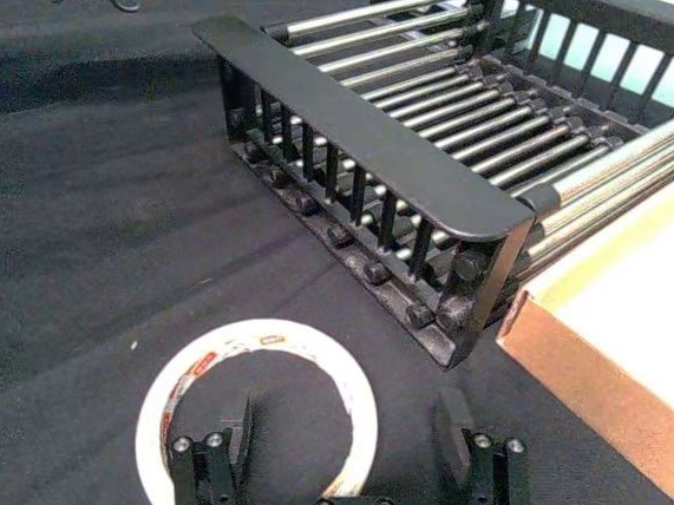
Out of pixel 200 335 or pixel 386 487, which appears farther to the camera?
pixel 200 335

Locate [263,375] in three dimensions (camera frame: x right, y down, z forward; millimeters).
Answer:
(-32, 54, 202)

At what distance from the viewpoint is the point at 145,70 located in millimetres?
420

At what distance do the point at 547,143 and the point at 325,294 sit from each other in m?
0.204

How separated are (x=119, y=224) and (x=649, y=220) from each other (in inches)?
11.40

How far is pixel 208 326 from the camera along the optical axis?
8.69 inches

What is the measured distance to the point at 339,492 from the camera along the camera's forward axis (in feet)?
0.525

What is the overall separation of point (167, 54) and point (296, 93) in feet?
1.005

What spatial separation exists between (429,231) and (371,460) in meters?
0.093

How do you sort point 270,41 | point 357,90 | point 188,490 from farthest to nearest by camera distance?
point 357,90, point 270,41, point 188,490

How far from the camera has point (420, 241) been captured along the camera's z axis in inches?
7.87

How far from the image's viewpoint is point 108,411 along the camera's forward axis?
0.188 m

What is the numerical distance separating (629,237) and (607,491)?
125 millimetres

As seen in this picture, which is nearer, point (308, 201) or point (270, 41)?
point (270, 41)

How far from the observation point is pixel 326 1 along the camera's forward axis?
1.870 feet

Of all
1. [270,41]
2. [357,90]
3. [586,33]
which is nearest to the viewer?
[270,41]

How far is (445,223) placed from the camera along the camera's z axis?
0.473 ft

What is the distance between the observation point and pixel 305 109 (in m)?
0.195

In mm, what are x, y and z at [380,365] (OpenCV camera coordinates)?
(20, 51, 208)

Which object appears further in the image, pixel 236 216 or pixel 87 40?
pixel 87 40

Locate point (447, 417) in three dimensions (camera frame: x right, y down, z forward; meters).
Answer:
(0.040, 0.060, 0.168)

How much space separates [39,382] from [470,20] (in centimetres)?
38.9

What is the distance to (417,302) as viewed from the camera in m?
0.218
